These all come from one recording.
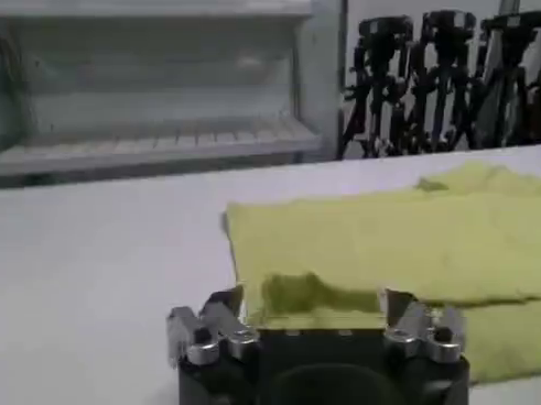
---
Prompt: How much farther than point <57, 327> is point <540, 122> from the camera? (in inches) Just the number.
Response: 38.8

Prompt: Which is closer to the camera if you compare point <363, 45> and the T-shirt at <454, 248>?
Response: T-shirt at <454, 248>

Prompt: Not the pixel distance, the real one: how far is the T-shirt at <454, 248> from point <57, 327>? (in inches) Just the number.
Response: 13.6

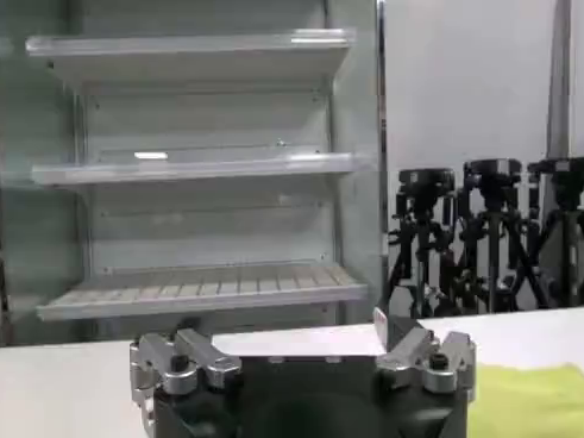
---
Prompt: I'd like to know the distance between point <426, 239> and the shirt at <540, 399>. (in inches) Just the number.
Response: 33.8

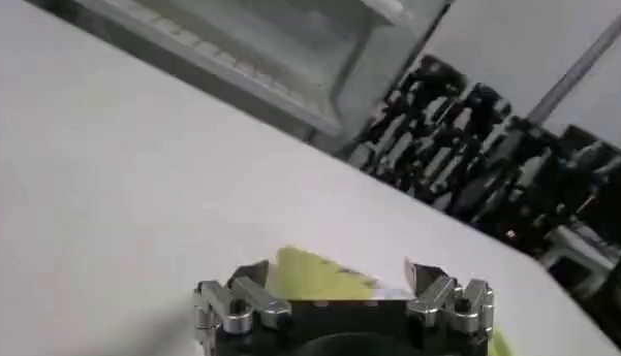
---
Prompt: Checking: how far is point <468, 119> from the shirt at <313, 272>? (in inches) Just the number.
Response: 48.3

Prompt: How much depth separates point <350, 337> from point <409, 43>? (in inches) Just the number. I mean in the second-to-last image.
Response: 43.4

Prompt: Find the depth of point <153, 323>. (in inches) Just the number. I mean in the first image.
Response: 10.6

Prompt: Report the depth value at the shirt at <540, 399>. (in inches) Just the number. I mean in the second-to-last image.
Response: 16.4

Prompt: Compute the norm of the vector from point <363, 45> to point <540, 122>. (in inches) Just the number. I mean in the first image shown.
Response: 27.8

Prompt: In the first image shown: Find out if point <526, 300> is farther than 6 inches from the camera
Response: Yes.

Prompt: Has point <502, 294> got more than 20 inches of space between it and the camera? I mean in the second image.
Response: Yes.

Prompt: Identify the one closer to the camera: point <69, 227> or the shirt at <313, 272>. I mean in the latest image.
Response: point <69, 227>

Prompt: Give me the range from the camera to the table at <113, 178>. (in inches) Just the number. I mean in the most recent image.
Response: 11.0

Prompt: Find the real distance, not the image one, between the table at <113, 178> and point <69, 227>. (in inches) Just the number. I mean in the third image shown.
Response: 2.6

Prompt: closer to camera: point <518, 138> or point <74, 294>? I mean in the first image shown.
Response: point <74, 294>

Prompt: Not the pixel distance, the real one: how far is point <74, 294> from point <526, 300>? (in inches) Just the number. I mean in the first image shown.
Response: 14.2

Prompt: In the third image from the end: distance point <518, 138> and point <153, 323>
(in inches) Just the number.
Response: 57.3

